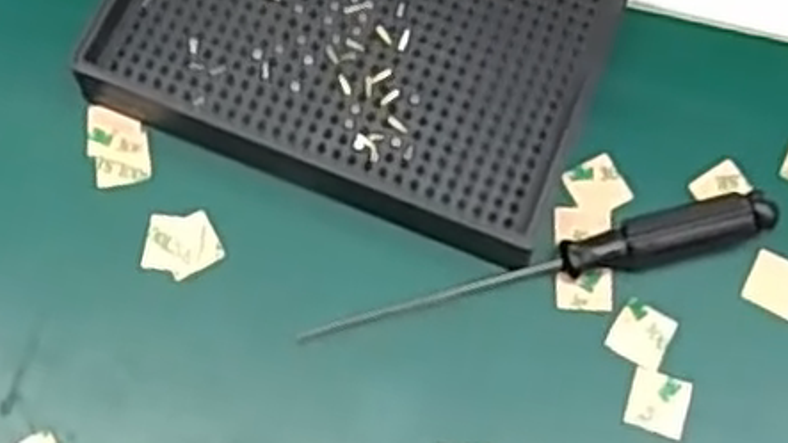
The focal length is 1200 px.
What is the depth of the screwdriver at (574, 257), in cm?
32.4
